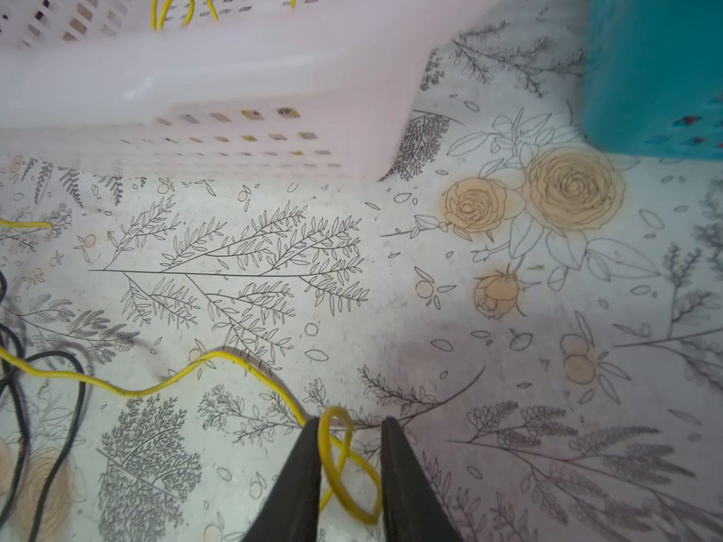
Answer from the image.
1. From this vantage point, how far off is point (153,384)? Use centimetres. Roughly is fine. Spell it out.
fifteen centimetres
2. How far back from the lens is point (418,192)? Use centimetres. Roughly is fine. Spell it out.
fifteen centimetres
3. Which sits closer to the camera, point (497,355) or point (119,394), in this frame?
point (497,355)
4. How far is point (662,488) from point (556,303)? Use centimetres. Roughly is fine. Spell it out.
six centimetres
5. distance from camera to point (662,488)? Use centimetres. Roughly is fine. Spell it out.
eleven centimetres
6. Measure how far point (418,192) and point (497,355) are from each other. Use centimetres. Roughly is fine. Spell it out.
eight centimetres
